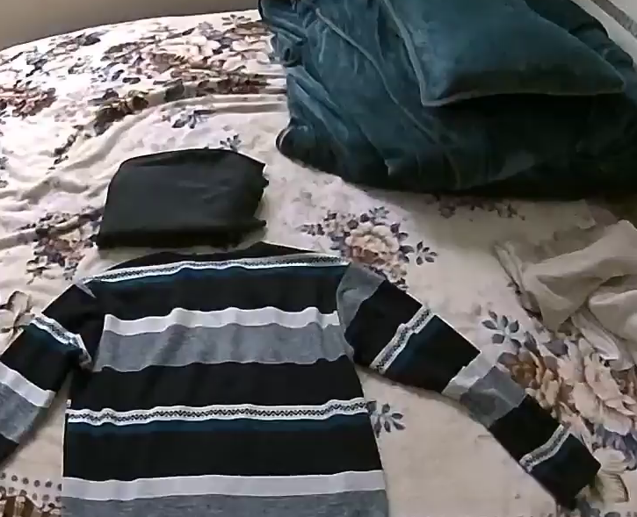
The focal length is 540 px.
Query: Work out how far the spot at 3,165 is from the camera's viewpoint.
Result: about 43.4 inches
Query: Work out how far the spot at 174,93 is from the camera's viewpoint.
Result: about 49.5 inches
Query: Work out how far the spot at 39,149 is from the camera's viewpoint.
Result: about 44.7 inches
